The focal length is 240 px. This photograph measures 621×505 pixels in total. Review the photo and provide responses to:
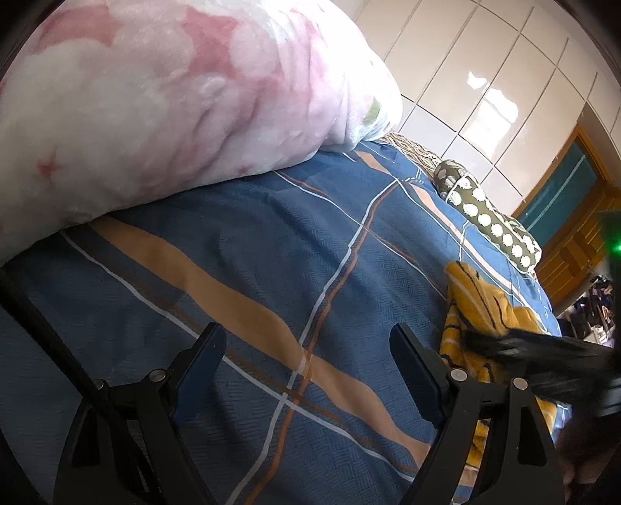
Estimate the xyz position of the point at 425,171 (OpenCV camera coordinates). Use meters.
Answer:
(0.403, -0.302, 0.715)

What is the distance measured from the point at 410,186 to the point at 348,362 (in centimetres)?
39.2

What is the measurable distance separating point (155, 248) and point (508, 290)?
0.61 meters

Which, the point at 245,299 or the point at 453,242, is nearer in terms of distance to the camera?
the point at 245,299

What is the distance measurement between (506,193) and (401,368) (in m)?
2.37

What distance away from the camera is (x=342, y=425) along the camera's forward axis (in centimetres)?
12.3

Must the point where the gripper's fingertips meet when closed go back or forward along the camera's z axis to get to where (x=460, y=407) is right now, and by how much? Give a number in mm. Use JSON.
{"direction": "back", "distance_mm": 80}

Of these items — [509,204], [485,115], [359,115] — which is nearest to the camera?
[359,115]

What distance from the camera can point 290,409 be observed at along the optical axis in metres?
0.12

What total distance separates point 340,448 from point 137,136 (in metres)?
0.21

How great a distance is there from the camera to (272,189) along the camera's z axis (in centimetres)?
24.4

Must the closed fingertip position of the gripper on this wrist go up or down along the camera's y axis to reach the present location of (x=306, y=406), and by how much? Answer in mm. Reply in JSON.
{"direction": "down", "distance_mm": 55}

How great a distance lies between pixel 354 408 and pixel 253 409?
0.07 m

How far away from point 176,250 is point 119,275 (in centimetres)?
4.8

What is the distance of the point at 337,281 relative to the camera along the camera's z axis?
20.2 cm

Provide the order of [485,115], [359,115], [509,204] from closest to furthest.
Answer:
[359,115] < [485,115] < [509,204]

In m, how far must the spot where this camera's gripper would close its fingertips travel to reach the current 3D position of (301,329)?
0.03

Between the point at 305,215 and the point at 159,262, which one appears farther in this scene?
the point at 305,215

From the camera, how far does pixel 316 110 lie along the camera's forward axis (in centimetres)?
20.6

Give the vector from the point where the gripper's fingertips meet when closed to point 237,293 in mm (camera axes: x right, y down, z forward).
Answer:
(-49, -12, 28)

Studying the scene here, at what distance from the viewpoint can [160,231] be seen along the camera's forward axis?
16.0cm

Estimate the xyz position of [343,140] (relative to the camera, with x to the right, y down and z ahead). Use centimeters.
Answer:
(4.9, -16.8, 30.5)

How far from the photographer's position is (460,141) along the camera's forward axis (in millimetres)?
1544

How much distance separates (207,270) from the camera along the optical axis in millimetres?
159

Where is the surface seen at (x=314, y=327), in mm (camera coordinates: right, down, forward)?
(3, 48, 165)

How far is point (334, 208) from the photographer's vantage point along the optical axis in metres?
0.28

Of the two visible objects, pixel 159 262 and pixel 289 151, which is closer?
pixel 159 262
